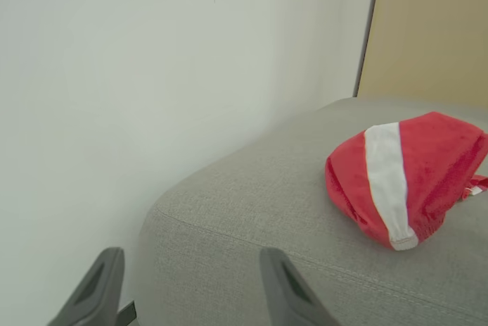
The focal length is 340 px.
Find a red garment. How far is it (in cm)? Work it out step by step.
Pixel: (400, 168)
Edges: (377, 125), (447, 210)
Size in pixels = √((447 − 377)² + (210 − 125)²) = 110 px
Real size ≈ 11.1 cm
Depth = focal length × real size ÷ size in pixels = 340 × 11.1 ÷ 110 = 34.3 cm
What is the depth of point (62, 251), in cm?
50.9
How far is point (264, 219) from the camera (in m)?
0.39
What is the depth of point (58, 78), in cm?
42.2
